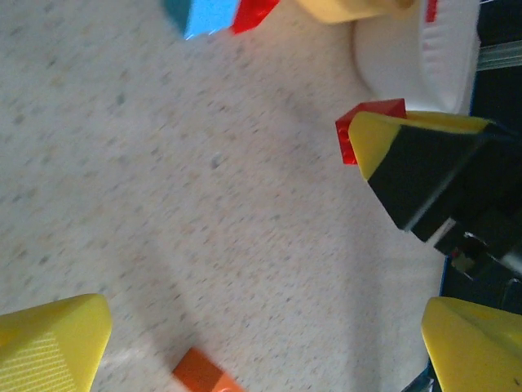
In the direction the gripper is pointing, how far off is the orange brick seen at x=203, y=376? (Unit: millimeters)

43 mm

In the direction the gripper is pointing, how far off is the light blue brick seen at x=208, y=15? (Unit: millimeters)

110 mm

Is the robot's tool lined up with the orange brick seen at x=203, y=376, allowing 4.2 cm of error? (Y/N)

N

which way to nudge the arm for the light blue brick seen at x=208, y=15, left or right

Left

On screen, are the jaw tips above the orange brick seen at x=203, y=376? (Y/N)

Y

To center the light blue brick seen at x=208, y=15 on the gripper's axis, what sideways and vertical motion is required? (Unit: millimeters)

Left: 29 mm, up: 81 mm

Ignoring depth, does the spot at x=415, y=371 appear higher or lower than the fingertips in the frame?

Lower

